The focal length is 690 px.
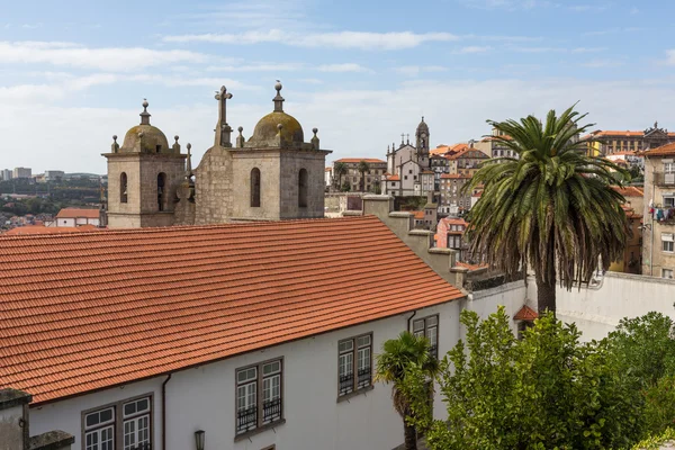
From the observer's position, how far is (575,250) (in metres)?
20.4

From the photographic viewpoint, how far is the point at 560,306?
1148 inches

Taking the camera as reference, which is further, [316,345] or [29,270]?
[316,345]

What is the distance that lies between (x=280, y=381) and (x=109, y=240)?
18.6ft

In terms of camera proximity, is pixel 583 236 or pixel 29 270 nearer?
pixel 29 270

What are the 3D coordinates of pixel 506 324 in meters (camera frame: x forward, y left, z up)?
(11.65, -2.84, -1.67)

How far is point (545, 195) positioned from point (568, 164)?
111cm

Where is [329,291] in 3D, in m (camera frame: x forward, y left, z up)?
(20.03, 0.24, -1.93)

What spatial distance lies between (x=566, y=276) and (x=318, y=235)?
795 centimetres

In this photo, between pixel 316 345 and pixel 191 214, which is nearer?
pixel 316 345

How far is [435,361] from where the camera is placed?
17.2m

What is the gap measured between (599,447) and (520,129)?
13.0 m

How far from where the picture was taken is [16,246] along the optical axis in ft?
51.6

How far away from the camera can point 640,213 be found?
6006 centimetres

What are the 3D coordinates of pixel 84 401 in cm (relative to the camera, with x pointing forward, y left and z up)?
(1315, 479, -334)

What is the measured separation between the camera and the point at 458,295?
23.5 meters

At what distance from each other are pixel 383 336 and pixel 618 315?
1211 cm

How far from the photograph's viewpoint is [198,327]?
1609cm

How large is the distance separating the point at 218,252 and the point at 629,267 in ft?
151

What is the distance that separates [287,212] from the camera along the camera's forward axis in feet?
97.6

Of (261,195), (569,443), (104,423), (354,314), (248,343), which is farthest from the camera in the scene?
(261,195)

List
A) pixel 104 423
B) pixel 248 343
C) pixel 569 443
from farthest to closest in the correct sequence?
pixel 248 343
pixel 104 423
pixel 569 443

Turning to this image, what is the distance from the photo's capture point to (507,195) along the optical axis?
21672mm
